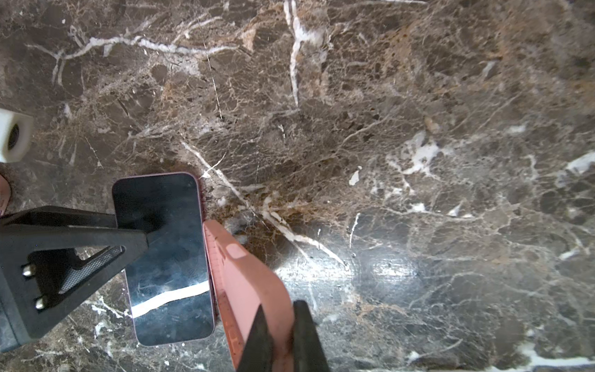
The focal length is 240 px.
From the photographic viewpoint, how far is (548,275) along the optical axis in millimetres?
167

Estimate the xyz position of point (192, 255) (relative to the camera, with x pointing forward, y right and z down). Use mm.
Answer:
(209, -96, 59)

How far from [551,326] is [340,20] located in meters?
0.24

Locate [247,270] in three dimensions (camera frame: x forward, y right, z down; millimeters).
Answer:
(96, -21, 33)

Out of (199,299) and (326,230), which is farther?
(199,299)

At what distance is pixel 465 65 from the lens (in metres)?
0.16

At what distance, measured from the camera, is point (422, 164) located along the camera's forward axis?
0.17m

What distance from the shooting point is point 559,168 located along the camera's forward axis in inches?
6.16

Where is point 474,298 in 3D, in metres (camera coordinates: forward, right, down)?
(0.178, 0.126, 0.075)

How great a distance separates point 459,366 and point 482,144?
0.15 m

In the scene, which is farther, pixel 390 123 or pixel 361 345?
pixel 361 345

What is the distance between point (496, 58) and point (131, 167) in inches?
11.59

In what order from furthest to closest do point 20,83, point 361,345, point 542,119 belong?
1. point 20,83
2. point 361,345
3. point 542,119

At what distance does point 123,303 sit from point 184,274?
0.10m

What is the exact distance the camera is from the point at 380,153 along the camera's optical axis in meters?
0.17

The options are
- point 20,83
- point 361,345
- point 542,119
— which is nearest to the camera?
point 542,119

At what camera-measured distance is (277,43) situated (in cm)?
17.4

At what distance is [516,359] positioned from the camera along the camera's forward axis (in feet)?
0.59

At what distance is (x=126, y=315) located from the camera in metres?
0.24

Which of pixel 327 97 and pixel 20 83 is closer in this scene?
pixel 327 97

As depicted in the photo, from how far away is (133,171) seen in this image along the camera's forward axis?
21.5 cm

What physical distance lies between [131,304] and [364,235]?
0.739ft

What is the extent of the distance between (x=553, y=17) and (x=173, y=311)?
34.5cm
